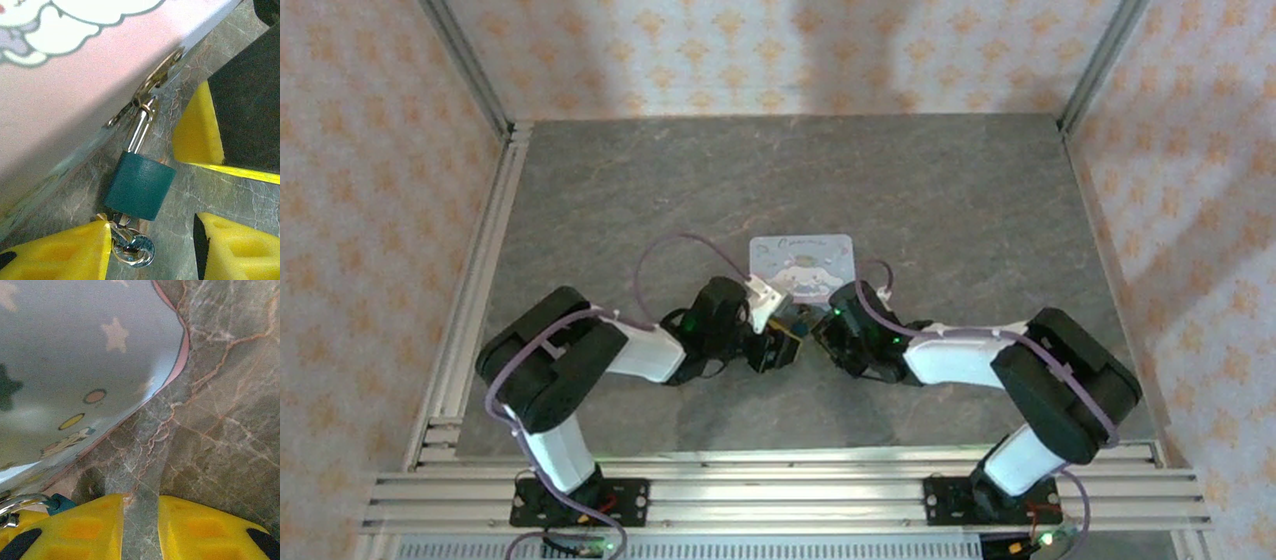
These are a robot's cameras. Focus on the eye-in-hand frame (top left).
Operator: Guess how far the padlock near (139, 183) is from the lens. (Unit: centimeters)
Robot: 9.6
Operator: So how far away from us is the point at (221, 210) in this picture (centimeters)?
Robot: 12.5
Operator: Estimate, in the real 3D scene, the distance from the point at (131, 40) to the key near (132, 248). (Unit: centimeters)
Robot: 8.1
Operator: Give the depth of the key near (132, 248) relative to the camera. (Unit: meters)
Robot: 0.095
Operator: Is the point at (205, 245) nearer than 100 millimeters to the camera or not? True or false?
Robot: true
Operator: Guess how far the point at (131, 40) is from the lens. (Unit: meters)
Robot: 0.046
